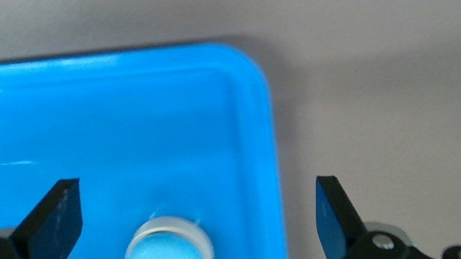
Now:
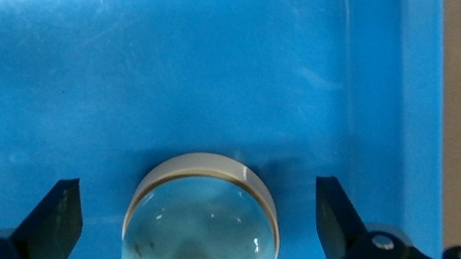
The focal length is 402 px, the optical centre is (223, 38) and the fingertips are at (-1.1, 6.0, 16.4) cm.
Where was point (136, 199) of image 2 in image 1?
[133, 243]
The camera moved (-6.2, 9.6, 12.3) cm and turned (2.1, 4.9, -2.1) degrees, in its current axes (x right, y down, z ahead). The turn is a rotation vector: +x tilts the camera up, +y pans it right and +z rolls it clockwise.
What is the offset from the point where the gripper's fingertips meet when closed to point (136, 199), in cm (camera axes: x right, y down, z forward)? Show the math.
In image 1: (133, 243)
Lens distortion: small
Without the rotation = (133, 243) rotated by (-2.1, -4.9, 2.1) degrees = (86, 263)
Disparity in y = 263 − 199 = 64 px
Pixels from centre = 263 − 38 = 225 px
Depth = (focal length × move down − pixels from centre × move ahead) ÷ disparity = (402 × 9.6 − 225 × 12.3) ÷ 64 = (3859.2 − 2767.5) ÷ 64 = 1091.7 ÷ 64 = 17.1 cm
Right of the camera = (x − centre x) × depth ÷ focal length = (136 − 223) × 17.1 ÷ 402 = -3.7 cm
Down from the camera = (y − centre y) × depth ÷ focal length = (199 − 38) × 17.1 ÷ 402 = 6.8 cm
Offset = (right, down, depth) − fingertips = (-3.7, 6.8, 17.1) − (-1.1, 6.0, 16.4) = (-2.6, 0.8, 0.7) cm
Is that point where the fingertips would close? maybe
